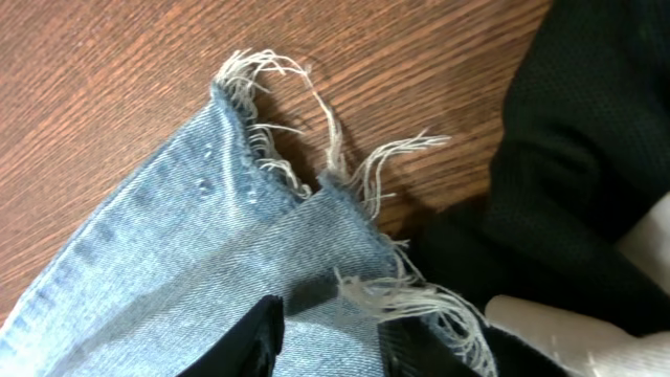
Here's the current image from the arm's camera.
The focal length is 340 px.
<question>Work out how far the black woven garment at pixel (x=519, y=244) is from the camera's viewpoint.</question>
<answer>7 cm</answer>
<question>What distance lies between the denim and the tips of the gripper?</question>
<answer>5 cm</answer>
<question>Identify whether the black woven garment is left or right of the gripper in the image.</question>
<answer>Right</answer>
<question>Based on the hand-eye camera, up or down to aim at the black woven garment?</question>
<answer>Up</answer>
